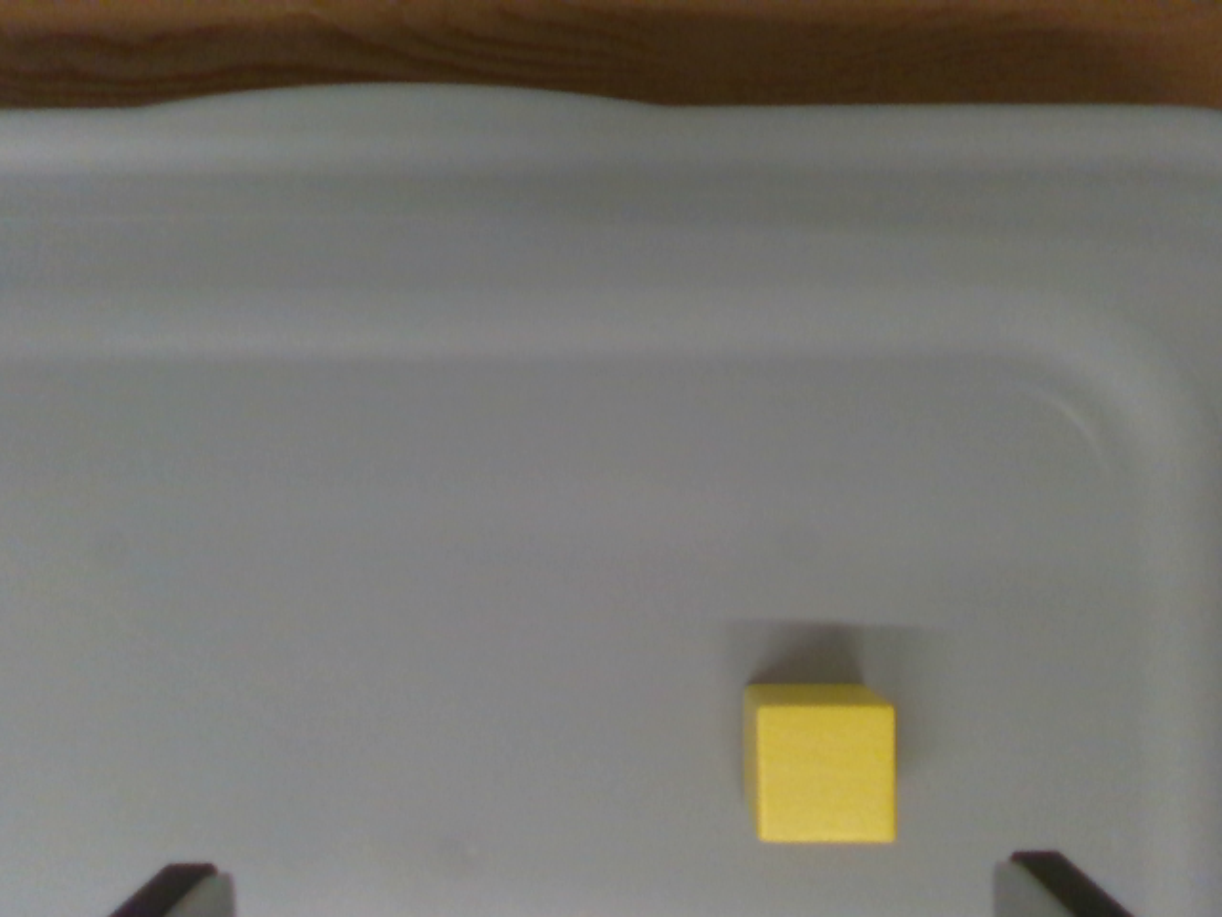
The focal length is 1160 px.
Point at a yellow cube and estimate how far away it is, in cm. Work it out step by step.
Pixel: (821, 740)
Endpoints: (745, 763), (894, 763)
Size in pixels = 894 - 745 = 149 px
Physical size ≈ 4.7 cm
Distance = focal length × physical size / size in pixels = 1160 × 4.7 / 149 = 36.6 cm
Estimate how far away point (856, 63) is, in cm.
42.2
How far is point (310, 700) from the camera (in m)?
0.41
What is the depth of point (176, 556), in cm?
41.4
